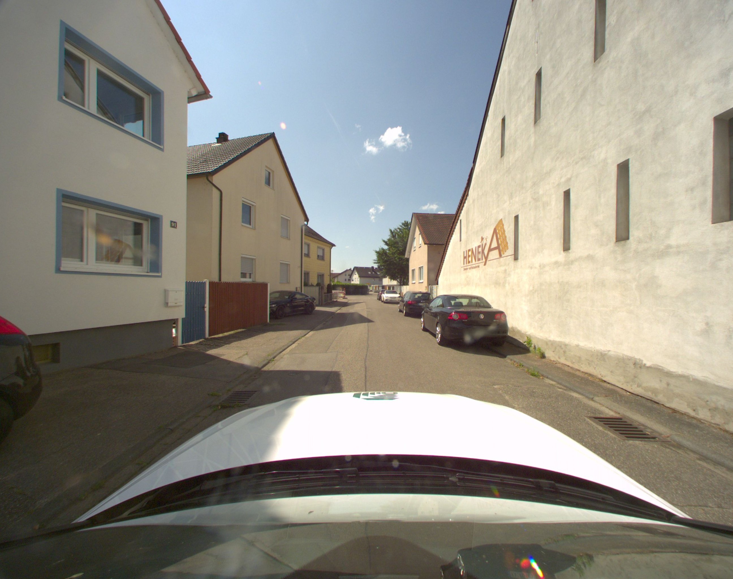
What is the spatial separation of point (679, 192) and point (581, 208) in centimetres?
171

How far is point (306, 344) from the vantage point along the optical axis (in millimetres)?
7948

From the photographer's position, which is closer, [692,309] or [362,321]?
[692,309]

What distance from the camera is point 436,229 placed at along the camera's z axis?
23288mm

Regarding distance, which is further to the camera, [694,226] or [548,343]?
[548,343]

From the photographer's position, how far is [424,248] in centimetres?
2308

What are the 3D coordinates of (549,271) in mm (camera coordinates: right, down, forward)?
(3965, -357, 6123)

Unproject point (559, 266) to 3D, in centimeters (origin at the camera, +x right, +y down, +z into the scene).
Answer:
(397, -45, 580)

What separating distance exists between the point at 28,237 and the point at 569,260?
944 cm

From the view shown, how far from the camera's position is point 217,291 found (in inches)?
332

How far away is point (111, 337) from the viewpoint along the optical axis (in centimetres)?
551

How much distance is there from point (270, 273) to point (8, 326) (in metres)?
14.0

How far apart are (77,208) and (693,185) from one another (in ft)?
31.8

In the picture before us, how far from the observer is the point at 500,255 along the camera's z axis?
8470 millimetres

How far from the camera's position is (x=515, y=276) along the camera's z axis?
7586 mm

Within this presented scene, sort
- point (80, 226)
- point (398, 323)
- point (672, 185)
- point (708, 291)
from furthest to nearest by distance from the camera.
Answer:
point (398, 323) > point (80, 226) > point (672, 185) > point (708, 291)

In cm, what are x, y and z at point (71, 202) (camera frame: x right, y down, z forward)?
(-550, -155, 502)

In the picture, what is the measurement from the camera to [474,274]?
35.1 ft

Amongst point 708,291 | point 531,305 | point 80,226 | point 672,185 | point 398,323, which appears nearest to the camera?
point 708,291

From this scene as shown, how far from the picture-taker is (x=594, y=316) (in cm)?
484

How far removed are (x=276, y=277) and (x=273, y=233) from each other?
2616 millimetres

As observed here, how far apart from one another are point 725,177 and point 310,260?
27.5 metres
